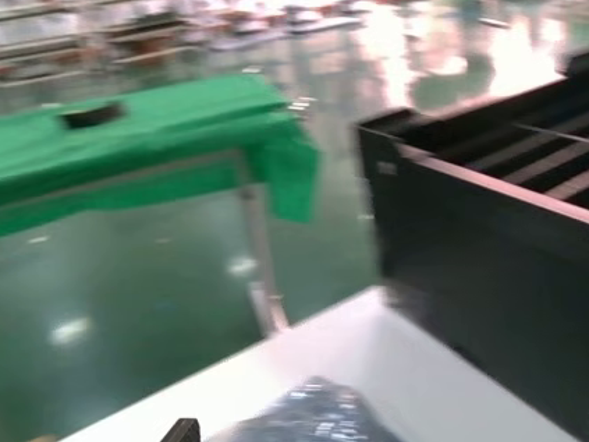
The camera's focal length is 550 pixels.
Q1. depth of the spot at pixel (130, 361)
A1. 1.70 m

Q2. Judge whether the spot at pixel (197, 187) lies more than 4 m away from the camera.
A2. no

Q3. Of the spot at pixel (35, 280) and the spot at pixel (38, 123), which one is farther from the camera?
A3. the spot at pixel (35, 280)

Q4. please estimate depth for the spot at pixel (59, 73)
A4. 6.01 m

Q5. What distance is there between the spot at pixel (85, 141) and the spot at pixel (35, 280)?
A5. 1.29 m

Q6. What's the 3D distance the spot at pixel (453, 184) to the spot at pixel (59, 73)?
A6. 6.43 m

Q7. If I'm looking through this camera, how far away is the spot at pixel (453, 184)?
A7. 0.34 m

